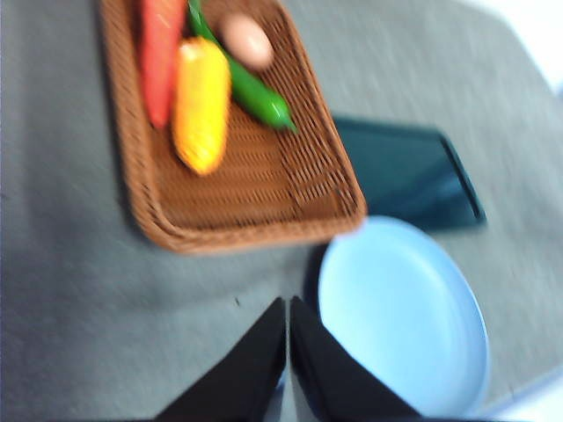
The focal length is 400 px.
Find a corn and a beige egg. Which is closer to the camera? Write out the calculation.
Corn: pixel (202, 101), depth: about 33.0 cm
Beige egg: pixel (244, 40), depth: about 41.5 cm
Depths: 33.0 < 41.5
Closer: corn
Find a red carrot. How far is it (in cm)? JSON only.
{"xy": [163, 15], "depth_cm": 35.2}
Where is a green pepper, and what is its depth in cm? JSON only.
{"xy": [257, 98], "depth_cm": 39.1}
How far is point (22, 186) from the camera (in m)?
0.291
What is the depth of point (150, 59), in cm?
34.1
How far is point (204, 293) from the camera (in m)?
0.318
